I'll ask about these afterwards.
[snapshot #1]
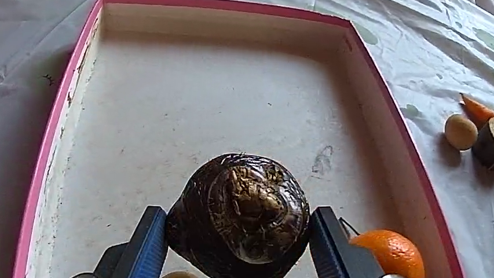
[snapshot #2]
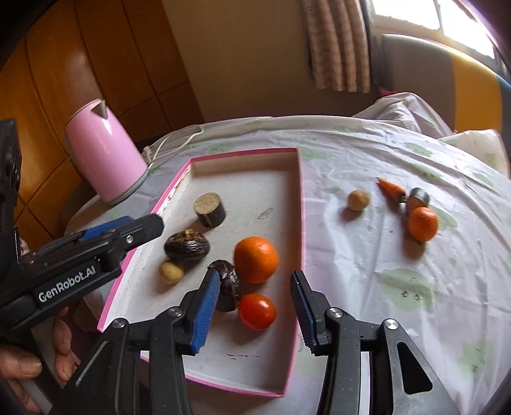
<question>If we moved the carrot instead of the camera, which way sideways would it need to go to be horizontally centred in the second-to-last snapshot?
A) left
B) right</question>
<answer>A</answer>
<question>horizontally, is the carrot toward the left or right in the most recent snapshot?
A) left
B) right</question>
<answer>B</answer>
